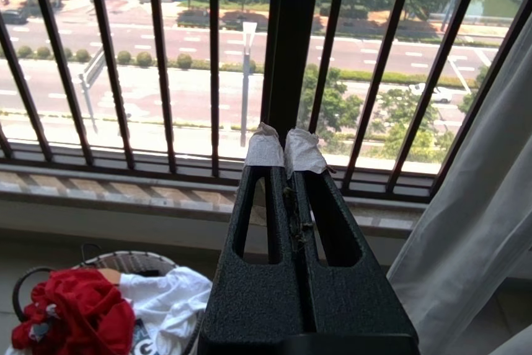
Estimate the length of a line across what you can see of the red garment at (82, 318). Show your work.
Real size ≈ 19.9 cm
Edge pixels: (28, 318), (134, 318)
Size in the image = 134 - 28 = 106 px
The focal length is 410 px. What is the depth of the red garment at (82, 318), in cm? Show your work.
Distance from the camera = focal length × real size / size in the image = 410 × 19.9 / 106 = 77.0 cm
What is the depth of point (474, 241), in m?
0.59
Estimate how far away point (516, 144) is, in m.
0.54
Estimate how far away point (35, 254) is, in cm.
134.1
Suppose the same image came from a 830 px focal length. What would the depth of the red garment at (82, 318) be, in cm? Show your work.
Distance from the camera = focal length × real size / size in the image = 830 × 19.9 / 106 = 155.8 cm
